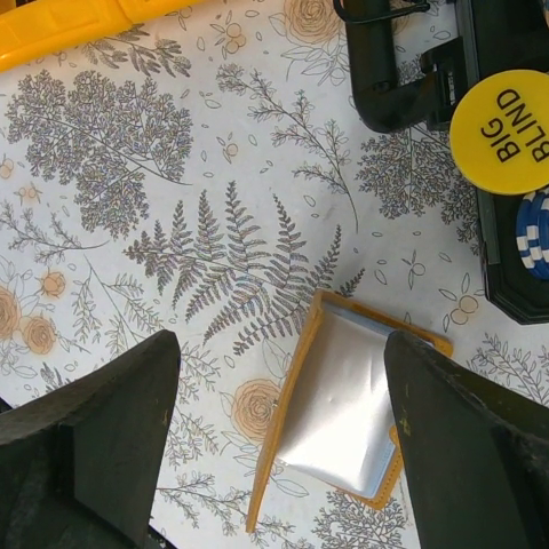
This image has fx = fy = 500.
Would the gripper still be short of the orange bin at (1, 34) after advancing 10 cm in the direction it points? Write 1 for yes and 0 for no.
1

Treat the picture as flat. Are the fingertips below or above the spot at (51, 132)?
Below

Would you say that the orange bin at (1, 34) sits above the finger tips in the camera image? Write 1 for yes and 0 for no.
1

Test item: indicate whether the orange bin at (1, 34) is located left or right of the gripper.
Left

